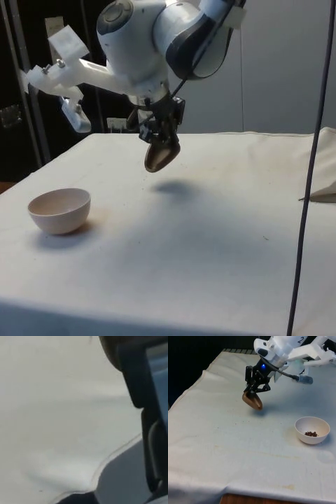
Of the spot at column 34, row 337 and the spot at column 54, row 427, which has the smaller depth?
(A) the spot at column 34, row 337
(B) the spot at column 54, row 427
(A)
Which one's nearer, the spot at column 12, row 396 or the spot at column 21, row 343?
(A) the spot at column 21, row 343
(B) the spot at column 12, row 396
(A)
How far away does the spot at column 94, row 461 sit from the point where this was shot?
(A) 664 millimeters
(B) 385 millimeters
(A)
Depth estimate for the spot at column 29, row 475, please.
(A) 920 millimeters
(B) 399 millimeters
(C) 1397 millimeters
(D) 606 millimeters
(D)
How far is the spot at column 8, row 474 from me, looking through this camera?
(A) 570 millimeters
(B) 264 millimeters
(A)
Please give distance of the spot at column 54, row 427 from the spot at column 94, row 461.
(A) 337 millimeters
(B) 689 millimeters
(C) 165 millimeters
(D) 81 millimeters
(C)
